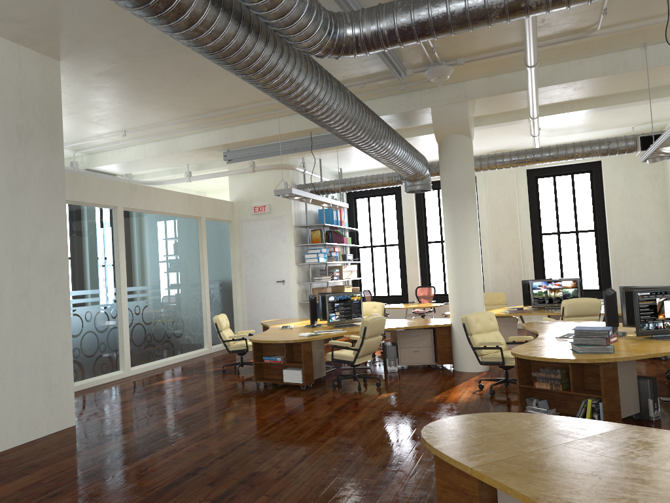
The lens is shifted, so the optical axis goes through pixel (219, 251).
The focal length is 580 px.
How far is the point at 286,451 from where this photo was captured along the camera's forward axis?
18.0ft

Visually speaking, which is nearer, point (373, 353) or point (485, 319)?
point (485, 319)

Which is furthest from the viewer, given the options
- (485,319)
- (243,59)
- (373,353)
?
(373,353)

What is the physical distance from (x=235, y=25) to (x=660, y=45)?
6.80 m

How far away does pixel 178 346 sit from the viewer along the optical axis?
1194cm

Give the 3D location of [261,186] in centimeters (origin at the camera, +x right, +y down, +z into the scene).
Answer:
(102, -157, 1399)

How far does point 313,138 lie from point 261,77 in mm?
5775

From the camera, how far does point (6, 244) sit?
6254 millimetres

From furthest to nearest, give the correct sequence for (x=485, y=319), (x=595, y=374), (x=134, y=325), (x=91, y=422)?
(x=134, y=325), (x=485, y=319), (x=91, y=422), (x=595, y=374)

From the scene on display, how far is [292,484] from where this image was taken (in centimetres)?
464

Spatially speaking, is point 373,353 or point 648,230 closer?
point 373,353

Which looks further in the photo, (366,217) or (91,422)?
(366,217)

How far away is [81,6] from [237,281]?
9.22m

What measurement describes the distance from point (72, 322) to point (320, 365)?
3974mm

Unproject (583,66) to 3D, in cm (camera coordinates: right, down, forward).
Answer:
(507, -257, 806)

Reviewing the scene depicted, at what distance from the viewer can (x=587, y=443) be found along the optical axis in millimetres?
2953

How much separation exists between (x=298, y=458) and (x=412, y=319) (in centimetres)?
566

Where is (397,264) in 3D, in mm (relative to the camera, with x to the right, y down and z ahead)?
(6739, 482, 21920)

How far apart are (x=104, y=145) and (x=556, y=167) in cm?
1099

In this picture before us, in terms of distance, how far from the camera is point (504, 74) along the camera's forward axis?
337 inches

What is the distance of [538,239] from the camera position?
14538mm

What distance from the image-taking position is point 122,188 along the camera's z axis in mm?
10537

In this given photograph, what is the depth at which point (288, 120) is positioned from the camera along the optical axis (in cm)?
1019
